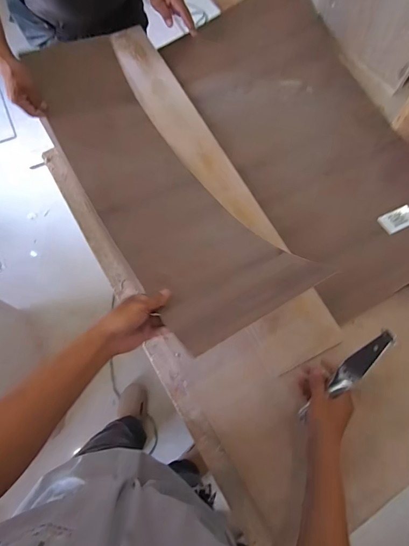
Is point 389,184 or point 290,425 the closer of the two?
point 290,425

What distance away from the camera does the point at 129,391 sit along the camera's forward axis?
131.1 cm

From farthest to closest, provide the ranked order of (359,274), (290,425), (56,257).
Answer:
(56,257) > (359,274) > (290,425)

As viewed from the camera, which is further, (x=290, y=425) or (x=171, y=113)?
(x=171, y=113)

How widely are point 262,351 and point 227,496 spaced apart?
260 mm

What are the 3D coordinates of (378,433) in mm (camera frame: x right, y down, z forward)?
(318, 295, 606)

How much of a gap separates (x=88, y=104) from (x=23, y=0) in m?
0.40

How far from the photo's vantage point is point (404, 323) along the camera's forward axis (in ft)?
2.17

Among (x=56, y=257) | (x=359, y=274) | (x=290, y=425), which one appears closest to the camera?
(x=290, y=425)

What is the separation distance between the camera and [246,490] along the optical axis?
1.886 feet

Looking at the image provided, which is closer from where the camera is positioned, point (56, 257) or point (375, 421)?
point (375, 421)

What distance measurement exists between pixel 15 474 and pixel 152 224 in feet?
1.46

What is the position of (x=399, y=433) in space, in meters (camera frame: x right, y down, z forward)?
(0.354, 0.291, 0.600)

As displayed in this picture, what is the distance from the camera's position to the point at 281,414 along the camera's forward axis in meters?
0.61

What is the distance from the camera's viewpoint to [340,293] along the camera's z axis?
0.73 meters

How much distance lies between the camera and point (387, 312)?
682 millimetres

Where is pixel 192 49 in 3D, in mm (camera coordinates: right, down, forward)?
(-34, -624, 924)

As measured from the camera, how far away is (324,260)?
2.552 feet

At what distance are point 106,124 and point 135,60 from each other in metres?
0.24

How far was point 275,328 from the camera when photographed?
646 mm

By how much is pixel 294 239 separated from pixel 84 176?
0.52 m

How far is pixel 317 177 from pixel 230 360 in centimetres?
48.2

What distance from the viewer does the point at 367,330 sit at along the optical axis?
669 millimetres
